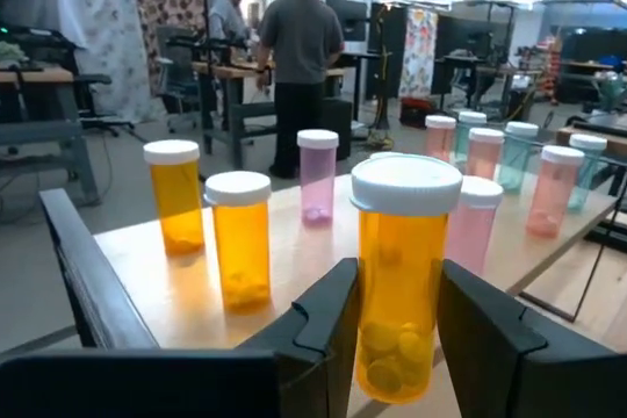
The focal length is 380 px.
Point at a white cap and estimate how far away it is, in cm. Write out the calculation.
Pixel: (405, 185)
Edge pixels: (352, 185), (460, 185)
Size in pixels = 460 - 352 = 108 px
Physical size ~ 2.5 cm
Depth = focal length * physical size / size in pixels = 380 * 2.5 / 108 = 8.8 cm
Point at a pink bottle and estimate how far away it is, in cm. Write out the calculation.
Pixel: (563, 158)
Edge pixels: (545, 236), (564, 146)
Size in pixels = sqrt((564 - 545)**2 + (236 - 146)**2) = 92 px
Physical size ~ 6.2 cm
Depth = focal length * physical size / size in pixels = 380 * 6.2 / 92 = 25.6 cm
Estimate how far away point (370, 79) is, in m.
4.809
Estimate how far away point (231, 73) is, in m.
2.921
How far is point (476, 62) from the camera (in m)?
5.388
